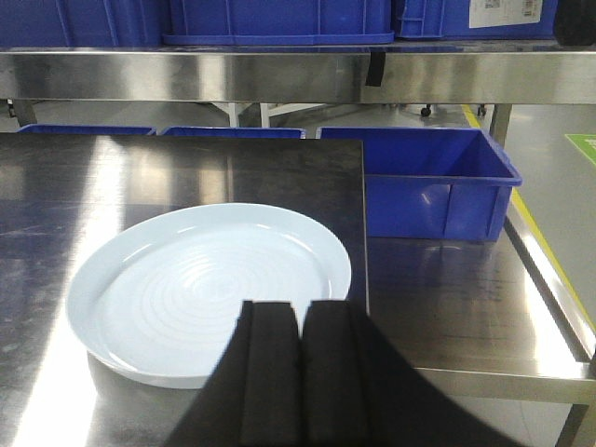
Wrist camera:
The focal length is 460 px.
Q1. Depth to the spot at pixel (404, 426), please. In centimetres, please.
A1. 6.9 centimetres.

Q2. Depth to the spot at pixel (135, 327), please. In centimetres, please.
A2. 29.3 centimetres.

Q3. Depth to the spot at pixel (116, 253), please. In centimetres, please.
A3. 34.7 centimetres.

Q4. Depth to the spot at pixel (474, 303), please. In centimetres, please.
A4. 90.8 centimetres.

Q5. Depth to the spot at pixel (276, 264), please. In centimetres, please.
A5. 34.4 centimetres.

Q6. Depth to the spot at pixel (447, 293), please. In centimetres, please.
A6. 93.5 centimetres.

